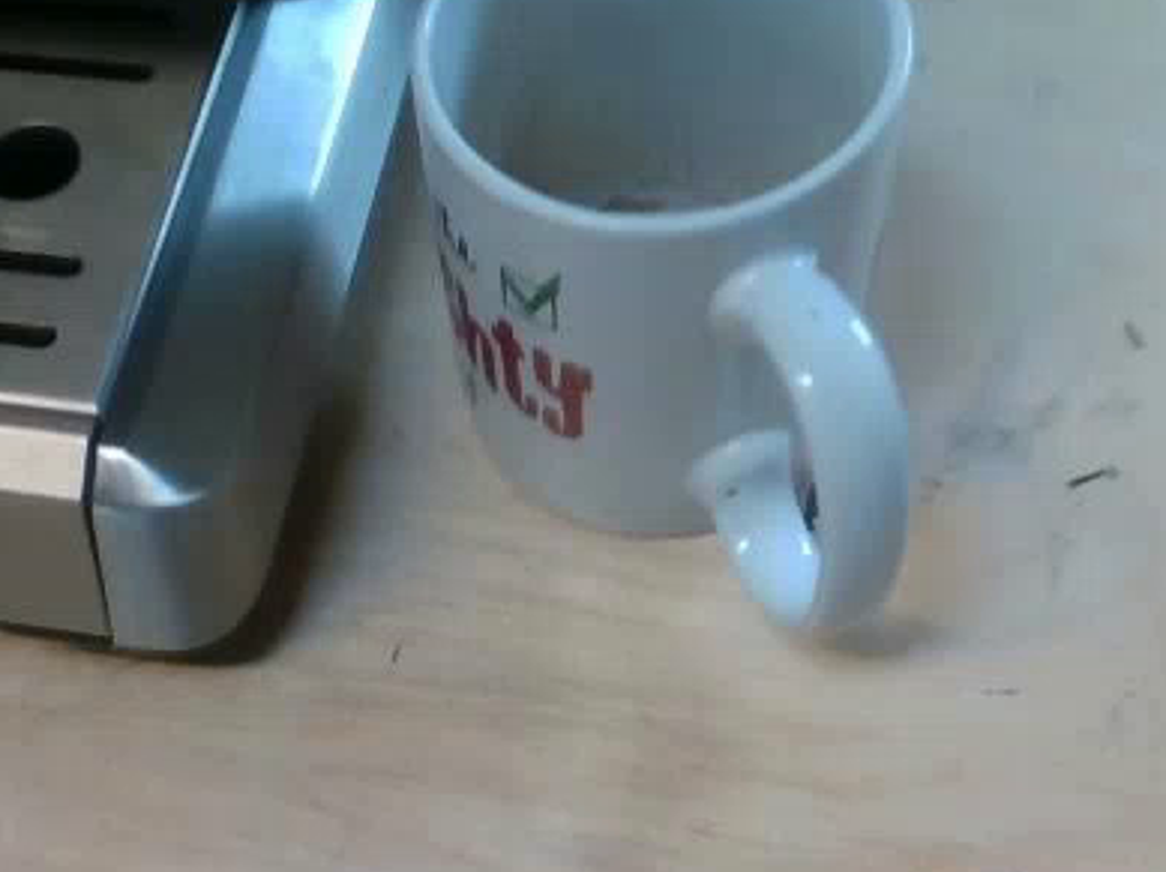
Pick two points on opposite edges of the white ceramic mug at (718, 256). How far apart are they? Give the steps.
Real span ≈ 7.4 cm
Endpoints: (442, 256), (870, 256)
Span in pixels = 870 - 442 = 428 px
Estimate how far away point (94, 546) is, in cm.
32.7
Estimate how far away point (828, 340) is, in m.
0.28
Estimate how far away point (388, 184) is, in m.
0.41
